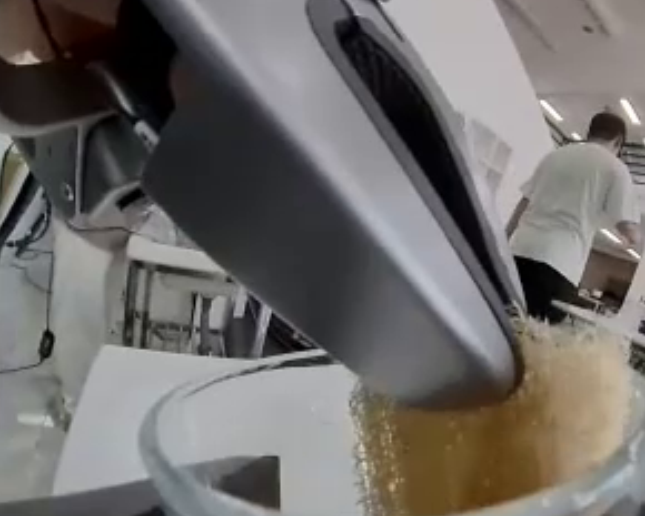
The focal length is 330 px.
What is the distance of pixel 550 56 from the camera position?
5.770 m

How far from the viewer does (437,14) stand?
254.3 centimetres

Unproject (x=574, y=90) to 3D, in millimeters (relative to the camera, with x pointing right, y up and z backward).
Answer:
(5055, 3757, -5462)

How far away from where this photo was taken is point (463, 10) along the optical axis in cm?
262.0

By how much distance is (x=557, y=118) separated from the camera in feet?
22.342

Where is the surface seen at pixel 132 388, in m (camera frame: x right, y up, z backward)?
(-0.254, -0.160, -0.412)

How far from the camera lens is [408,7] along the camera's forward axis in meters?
2.432

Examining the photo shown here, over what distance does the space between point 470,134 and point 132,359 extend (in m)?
3.133

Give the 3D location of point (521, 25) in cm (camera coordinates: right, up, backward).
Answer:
(376.7, 497.6, -546.1)

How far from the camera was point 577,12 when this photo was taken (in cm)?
442.2

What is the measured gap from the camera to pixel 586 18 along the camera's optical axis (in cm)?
442.7

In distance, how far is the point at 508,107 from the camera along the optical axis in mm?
3050

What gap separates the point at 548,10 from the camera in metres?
4.804
